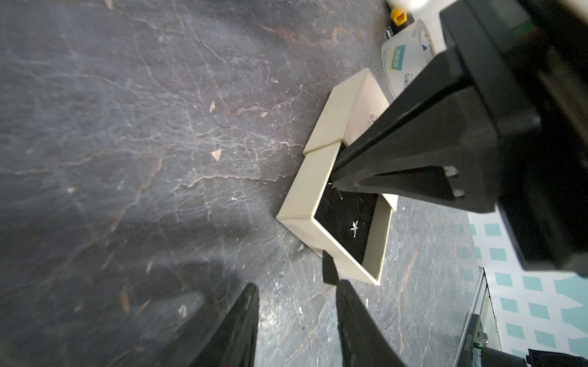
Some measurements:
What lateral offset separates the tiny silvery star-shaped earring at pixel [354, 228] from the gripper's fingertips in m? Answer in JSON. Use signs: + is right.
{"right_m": 0.043}

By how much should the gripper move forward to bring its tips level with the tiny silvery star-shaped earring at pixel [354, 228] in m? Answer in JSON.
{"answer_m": 0.057}

